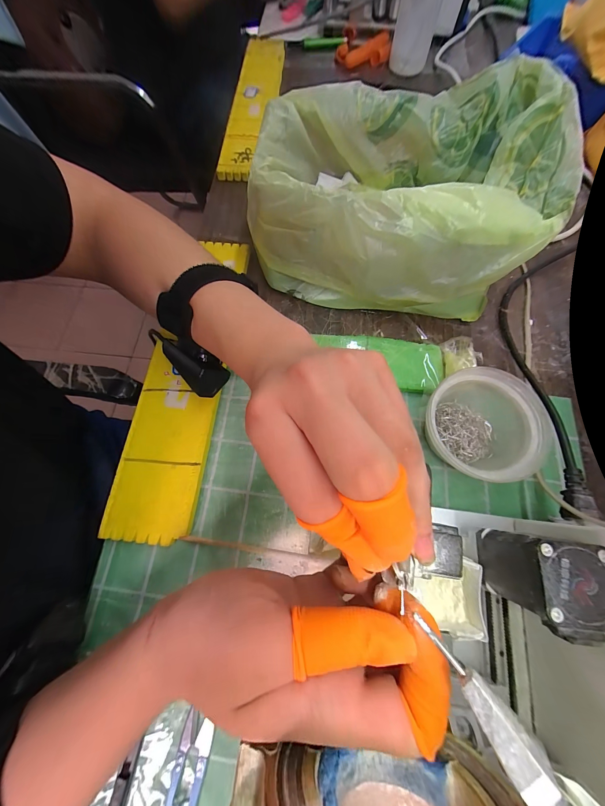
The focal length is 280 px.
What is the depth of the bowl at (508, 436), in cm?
26.0
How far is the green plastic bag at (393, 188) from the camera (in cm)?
30.5
